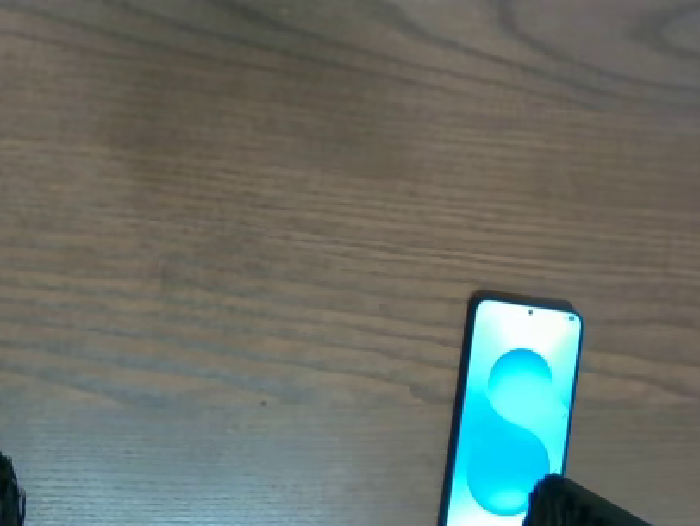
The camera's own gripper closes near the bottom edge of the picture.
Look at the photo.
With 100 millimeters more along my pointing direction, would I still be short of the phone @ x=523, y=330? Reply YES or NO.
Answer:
YES
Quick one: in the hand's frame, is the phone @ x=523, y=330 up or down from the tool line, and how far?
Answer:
down by 89 millimeters
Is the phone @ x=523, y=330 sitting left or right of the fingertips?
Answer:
right
